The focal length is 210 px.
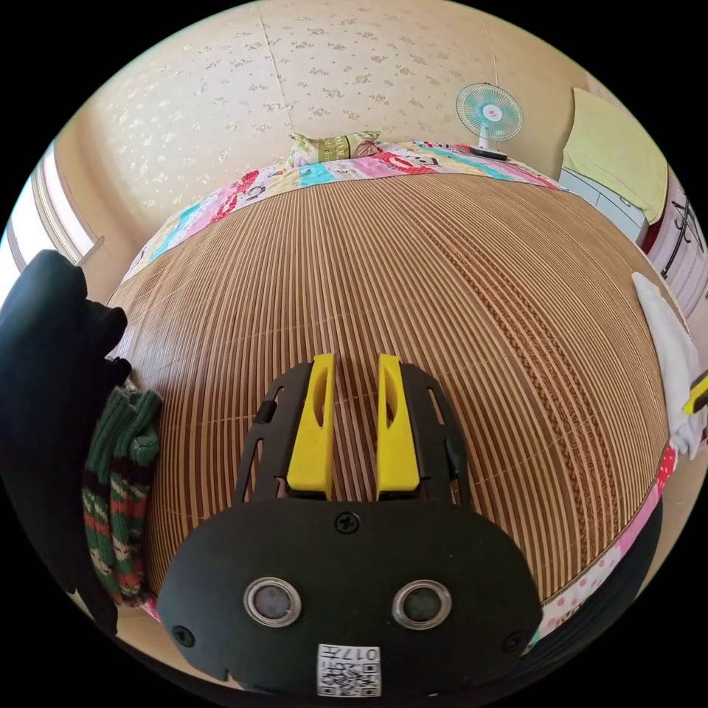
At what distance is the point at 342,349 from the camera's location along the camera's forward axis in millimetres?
190

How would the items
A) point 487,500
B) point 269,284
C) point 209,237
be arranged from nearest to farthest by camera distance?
1. point 487,500
2. point 269,284
3. point 209,237

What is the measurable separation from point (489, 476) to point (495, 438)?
3.0 cm

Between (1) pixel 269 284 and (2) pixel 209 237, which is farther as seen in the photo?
(2) pixel 209 237

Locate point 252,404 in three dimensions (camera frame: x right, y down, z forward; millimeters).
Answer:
(-96, 39, 173)

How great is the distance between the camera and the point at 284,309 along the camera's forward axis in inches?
8.98

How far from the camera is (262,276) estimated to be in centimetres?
26.5

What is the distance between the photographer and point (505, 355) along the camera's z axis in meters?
0.166

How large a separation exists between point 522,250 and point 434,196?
9.41 inches

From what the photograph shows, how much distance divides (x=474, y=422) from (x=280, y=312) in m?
0.224

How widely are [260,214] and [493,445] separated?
0.624m

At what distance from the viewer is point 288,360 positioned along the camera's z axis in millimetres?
193

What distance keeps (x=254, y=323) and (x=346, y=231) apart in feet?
0.679

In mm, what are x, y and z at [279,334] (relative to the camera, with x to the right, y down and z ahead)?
(-83, -29, 210)

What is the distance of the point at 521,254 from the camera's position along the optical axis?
23.3 cm

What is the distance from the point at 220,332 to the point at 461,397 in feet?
0.888

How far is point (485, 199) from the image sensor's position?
34.0 centimetres

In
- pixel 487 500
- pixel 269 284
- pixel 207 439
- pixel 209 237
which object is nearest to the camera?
pixel 487 500

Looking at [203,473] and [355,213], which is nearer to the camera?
[203,473]

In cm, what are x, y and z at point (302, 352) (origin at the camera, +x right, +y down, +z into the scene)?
(-5.4, -0.8, 19.6)

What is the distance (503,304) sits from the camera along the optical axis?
0.193 metres

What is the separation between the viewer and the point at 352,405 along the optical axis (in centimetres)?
16.2

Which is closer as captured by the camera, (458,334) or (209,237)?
(458,334)
